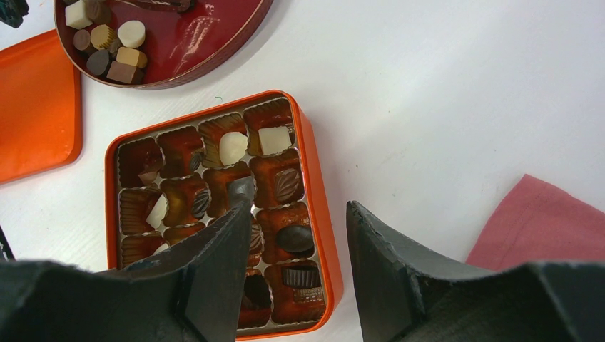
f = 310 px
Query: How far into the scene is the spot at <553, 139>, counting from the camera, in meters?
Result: About 0.242 m.
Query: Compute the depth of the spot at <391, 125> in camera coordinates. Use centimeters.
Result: Its depth is about 27.6 cm.
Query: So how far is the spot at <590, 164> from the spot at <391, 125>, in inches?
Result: Straight line: 5.9 in.
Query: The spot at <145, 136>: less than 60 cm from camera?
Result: yes
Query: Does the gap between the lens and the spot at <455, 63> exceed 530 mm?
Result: no
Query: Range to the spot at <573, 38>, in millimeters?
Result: The depth is 252 mm.
